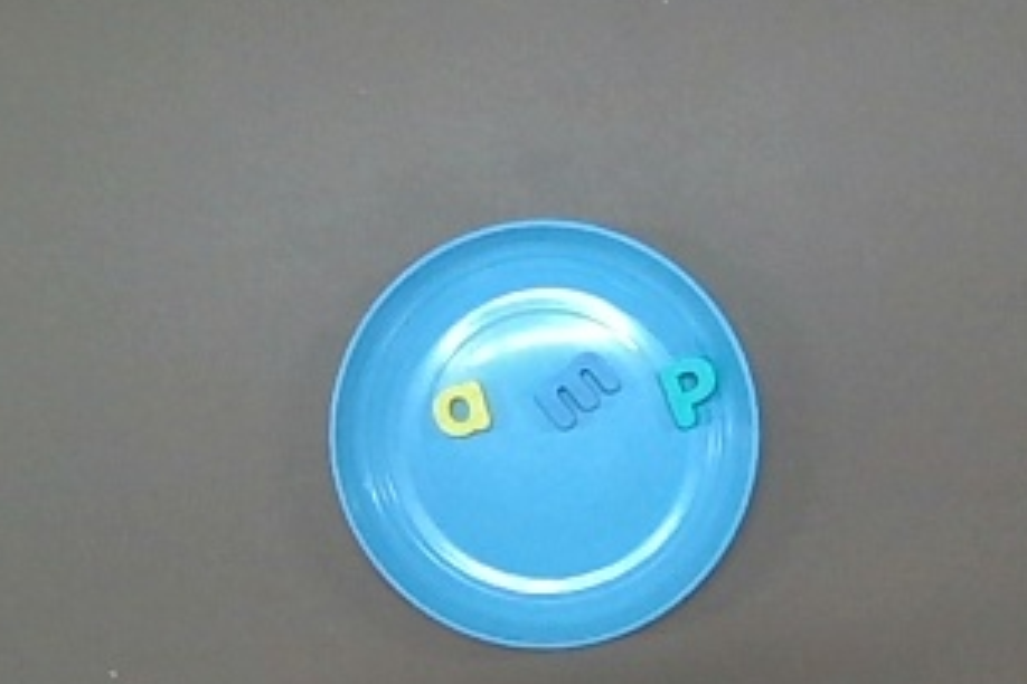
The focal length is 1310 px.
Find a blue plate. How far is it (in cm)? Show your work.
Position in the image: (545, 404)
Opposite edges: (547, 222), (547, 648)
Apparent span = 648 - 222 = 426 px
Actual span ~ 19.8 cm
Distance from the camera = focal length * actual span / apparent span = 1310 * 19.8 / 426 = 60.9 cm
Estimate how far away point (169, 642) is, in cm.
62.0
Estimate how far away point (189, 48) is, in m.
0.613
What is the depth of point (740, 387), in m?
0.601
